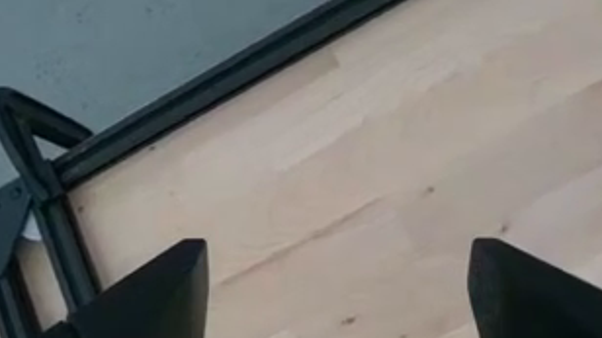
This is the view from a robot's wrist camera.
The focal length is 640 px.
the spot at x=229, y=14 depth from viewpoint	141.6 cm
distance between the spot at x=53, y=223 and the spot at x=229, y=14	104.6 cm
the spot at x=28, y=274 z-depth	45.6 cm
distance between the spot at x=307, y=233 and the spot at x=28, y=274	20.9 cm
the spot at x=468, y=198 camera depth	40.5 cm
